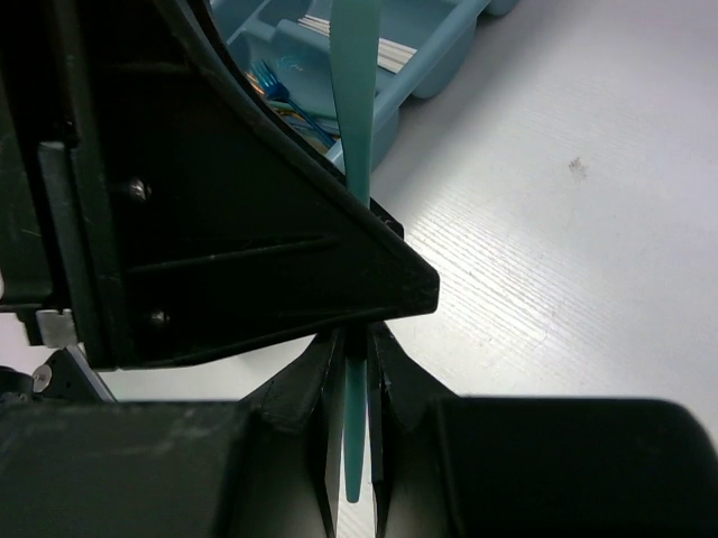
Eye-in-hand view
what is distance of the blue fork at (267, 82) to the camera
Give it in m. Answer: ~0.516 m.
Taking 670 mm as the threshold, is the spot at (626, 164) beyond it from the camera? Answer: No.
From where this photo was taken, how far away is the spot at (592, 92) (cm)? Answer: ~40.3 cm.
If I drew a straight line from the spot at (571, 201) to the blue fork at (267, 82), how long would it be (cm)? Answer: ~35.8 cm.
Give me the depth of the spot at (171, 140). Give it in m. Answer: ~0.090 m.
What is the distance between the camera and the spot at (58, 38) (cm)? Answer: ~7.7 cm.
